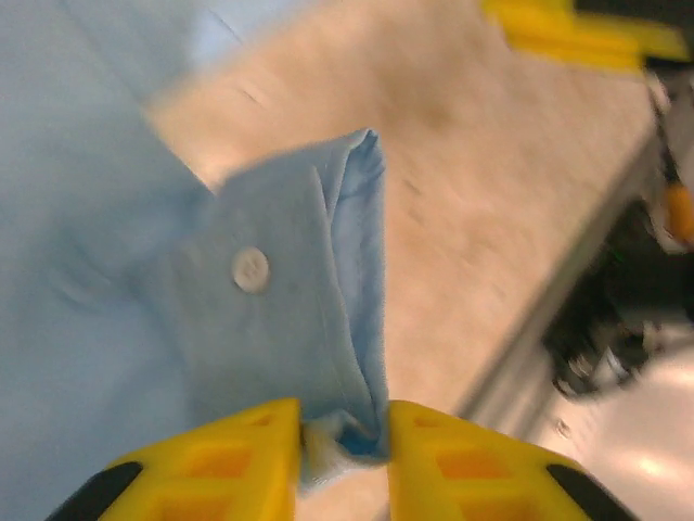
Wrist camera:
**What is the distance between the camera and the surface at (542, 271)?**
31.9 centimeters

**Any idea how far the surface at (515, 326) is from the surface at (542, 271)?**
5.1 centimeters

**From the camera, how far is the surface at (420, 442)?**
7.1 centimeters

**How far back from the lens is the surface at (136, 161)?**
16.8 centimeters

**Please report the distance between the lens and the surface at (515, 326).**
29.9 centimeters

